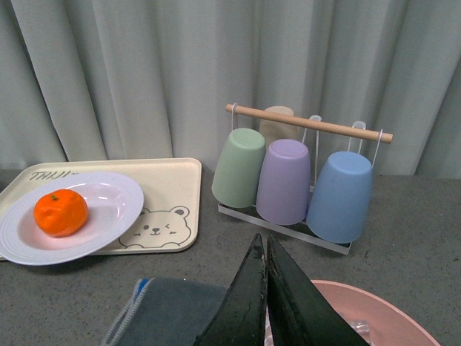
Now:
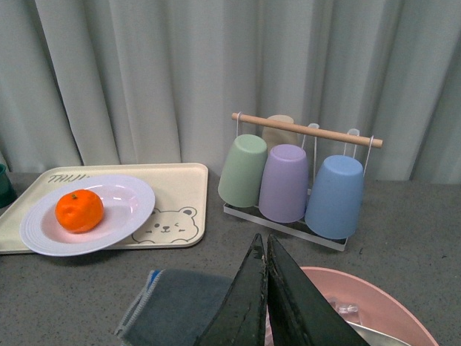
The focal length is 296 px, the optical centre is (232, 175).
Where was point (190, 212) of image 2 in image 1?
[182, 212]
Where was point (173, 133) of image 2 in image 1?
[163, 126]
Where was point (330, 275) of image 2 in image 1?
[338, 290]
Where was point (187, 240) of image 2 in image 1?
[178, 244]
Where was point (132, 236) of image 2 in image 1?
[119, 240]
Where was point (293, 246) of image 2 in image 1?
[294, 248]
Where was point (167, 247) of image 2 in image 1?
[156, 252]
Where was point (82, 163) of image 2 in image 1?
[67, 159]
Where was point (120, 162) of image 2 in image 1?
[107, 157]
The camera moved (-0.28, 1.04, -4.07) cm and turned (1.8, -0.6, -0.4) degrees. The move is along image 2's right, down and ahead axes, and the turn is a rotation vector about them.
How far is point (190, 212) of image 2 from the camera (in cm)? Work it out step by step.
In image 1: (182, 212)
Lens distortion: small
Without the rotation = (182, 212) rotated by (-1.8, 0.6, 0.4) degrees = (185, 221)
Shift in y = 221 − 212 = 9 px, too small to triangulate
Estimated depth ≈ 55.3 cm
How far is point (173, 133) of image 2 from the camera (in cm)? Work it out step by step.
In image 1: (163, 126)
Lens distortion: small
Without the rotation = (163, 126) rotated by (-1.8, 0.6, 0.4) degrees = (167, 135)
Shift in x = 167 − 173 = -6 px, too small to triangulate
Estimated depth ≈ 64.3 cm
